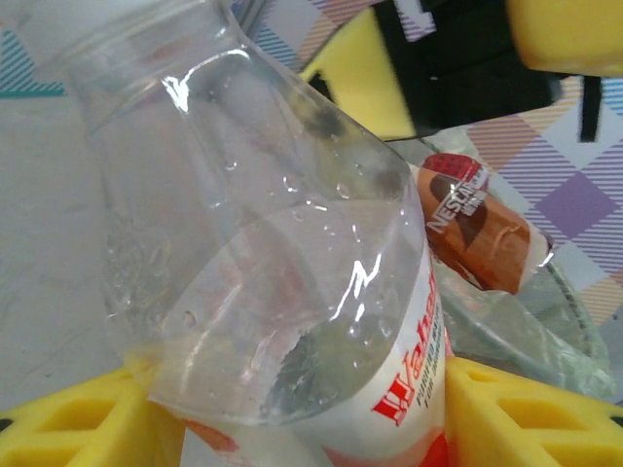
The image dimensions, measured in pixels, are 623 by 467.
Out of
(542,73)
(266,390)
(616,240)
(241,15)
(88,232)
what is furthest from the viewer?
(241,15)

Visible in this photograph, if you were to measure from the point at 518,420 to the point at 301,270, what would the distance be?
4.9 centimetres

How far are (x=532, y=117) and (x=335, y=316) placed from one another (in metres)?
0.703

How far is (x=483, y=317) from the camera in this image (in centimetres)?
19.2

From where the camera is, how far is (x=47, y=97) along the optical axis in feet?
1.724

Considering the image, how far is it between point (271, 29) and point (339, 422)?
83.7 cm

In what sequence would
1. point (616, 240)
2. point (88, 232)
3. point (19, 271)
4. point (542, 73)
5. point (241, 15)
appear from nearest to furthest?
1. point (542, 73)
2. point (19, 271)
3. point (88, 232)
4. point (616, 240)
5. point (241, 15)

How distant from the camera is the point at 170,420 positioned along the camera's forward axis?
0.079 metres

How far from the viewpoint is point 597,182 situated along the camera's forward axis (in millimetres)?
620

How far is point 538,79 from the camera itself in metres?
0.142

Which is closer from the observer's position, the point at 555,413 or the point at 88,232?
the point at 555,413

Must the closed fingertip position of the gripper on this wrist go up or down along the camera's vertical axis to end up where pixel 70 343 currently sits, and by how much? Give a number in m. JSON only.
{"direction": "down", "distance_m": 0.064}

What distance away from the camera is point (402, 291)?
6.8 centimetres

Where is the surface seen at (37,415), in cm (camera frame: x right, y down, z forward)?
(-4.5, 3.1, 6.4)

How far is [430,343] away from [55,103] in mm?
619

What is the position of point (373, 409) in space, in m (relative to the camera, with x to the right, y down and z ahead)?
(0.011, 0.028, 0.060)

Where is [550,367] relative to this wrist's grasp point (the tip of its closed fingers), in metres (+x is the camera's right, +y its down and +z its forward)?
(0.120, 0.030, 0.094)

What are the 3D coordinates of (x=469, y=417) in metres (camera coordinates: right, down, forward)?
(0.030, 0.034, 0.070)

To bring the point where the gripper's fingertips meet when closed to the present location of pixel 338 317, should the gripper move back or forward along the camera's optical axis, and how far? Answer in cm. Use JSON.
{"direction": "back", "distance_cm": 2.7}

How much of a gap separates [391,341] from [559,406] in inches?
1.34

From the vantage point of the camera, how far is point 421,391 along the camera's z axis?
6.8 cm

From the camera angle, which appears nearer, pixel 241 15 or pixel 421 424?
pixel 421 424

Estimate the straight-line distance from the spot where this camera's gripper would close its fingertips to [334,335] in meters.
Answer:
0.034

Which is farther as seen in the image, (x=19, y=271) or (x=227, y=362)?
(x=19, y=271)

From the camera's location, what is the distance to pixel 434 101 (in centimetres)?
17.7

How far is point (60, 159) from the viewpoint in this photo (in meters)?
0.468

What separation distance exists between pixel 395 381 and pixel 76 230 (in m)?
0.447
